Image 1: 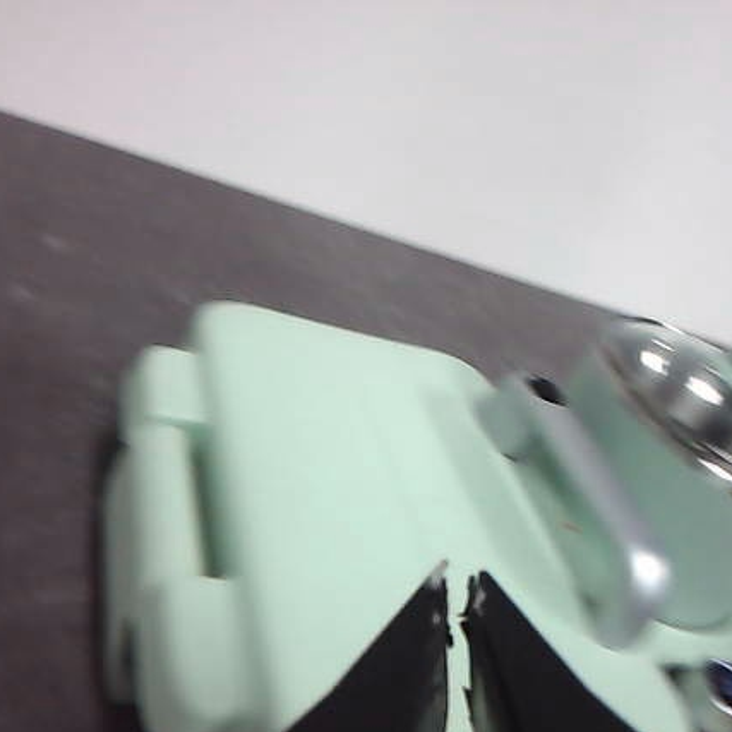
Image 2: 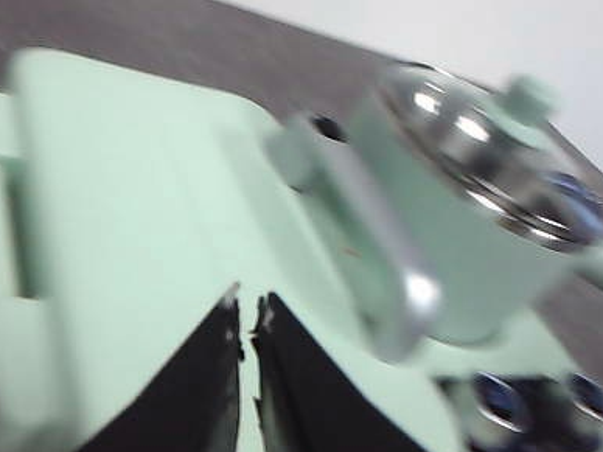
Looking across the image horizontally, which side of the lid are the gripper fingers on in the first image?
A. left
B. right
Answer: A. left
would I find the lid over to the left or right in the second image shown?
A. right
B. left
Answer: A. right
